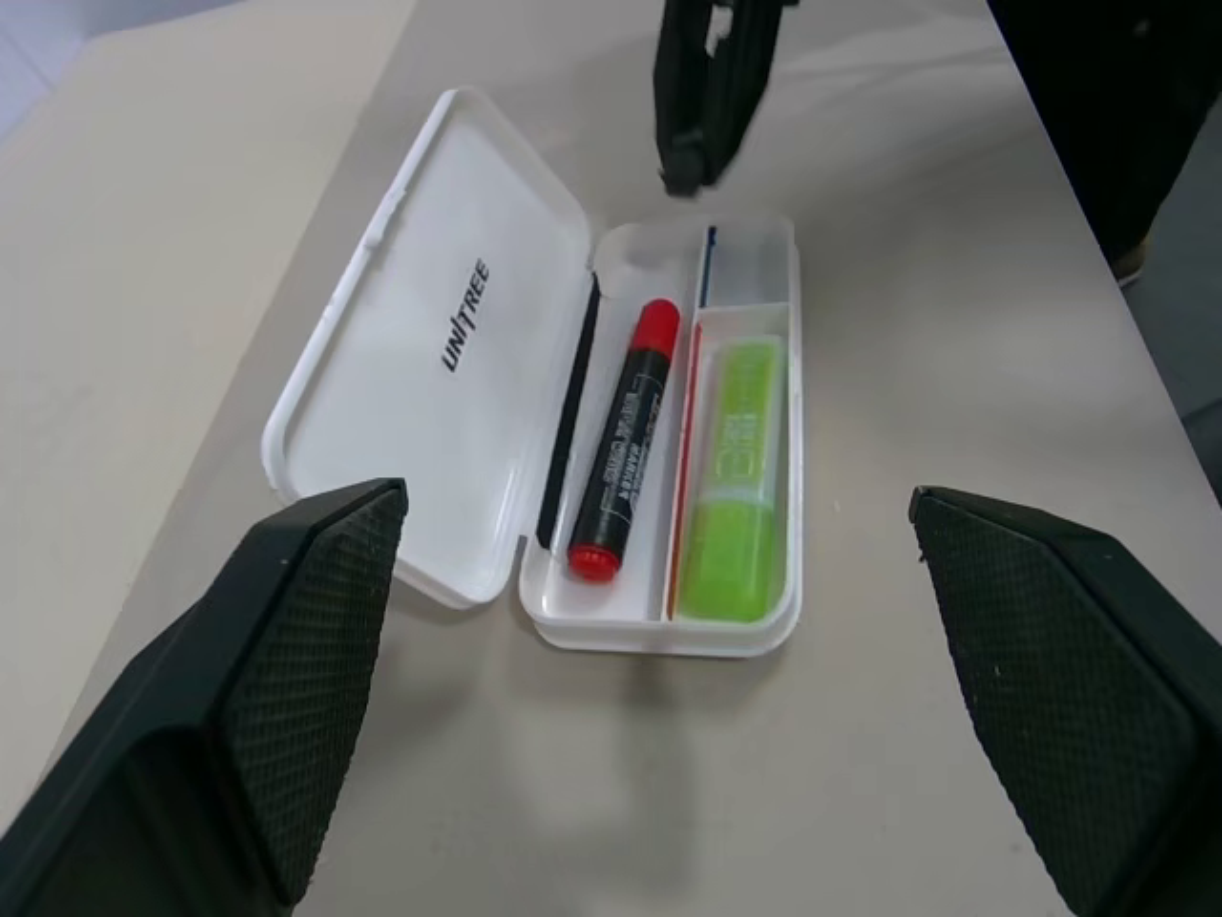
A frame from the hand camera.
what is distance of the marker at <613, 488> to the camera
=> 24.1 centimeters.
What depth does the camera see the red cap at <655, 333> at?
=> 28.0 centimeters.
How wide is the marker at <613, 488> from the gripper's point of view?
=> 1.5 centimeters.
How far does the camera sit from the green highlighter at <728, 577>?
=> 22.2 centimeters.
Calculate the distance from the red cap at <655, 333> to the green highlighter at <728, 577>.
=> 10.2 centimeters.
